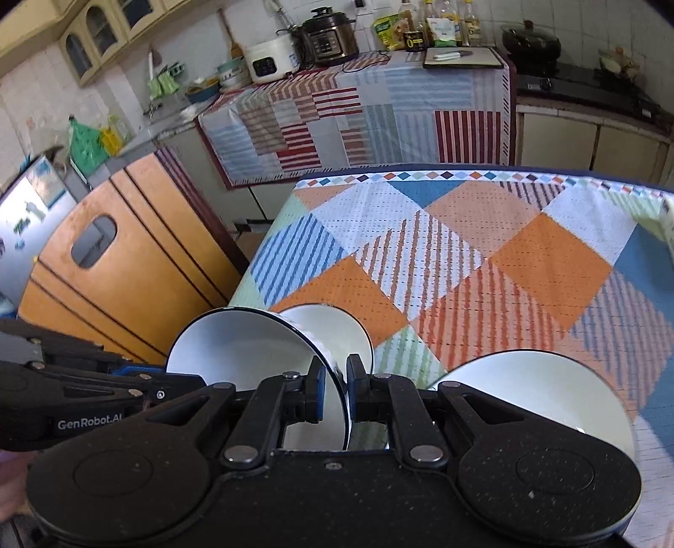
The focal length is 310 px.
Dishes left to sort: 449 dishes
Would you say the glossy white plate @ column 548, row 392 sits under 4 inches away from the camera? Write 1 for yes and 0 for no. 0
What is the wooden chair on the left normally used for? Sitting on
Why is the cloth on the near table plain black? The cloth isn't plain black; it has a colorful patchwork pattern of diamonds and stripes.
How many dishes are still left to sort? 449 dishes
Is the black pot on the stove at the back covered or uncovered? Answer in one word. Covered
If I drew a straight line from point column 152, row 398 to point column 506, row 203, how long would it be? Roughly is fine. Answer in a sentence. They're about 17 inches apart.
